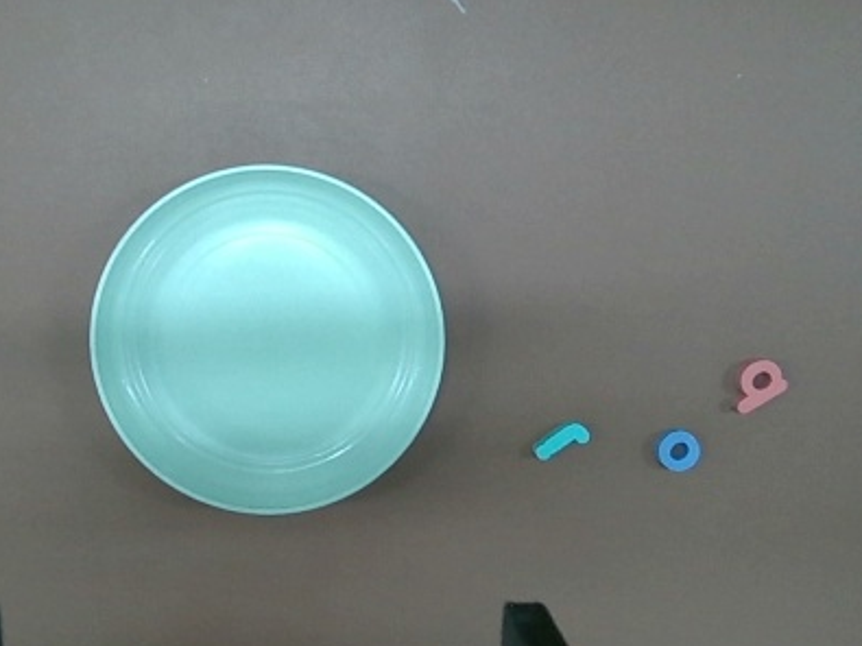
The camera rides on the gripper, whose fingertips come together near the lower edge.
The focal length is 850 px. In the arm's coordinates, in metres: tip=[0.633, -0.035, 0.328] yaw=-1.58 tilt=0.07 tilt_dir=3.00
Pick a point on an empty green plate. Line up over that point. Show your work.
Empty green plate: at (269, 339)
Spot straight below the gripper: (295, 321)
Offset right in the image: about -0.016 m
Offset up in the image: about -0.010 m
Image right, in the arm's axes = (cos(yaw), sin(yaw)) = (cos(-1.58), sin(-1.58)) = (-0.009, -1.000)
Image up, in the arm's axes = (-sin(yaw), cos(yaw)) = (1.000, -0.009)
Move = offset right * image right + offset up * image up = -0.016 * (-0.009, -1.000) + (-0.010) * (1.000, -0.009) = (-0.010, 0.016) m
Goal = tip + move = (0.633, -0.035) + (-0.010, 0.016) = (0.623, -0.019) m
Length of the move = sqrt((-0.010)^2 + 0.016^2) = 0.019 m
Lined up to begin with (within 0.02 m)? 0.019 < 0.02, so yes
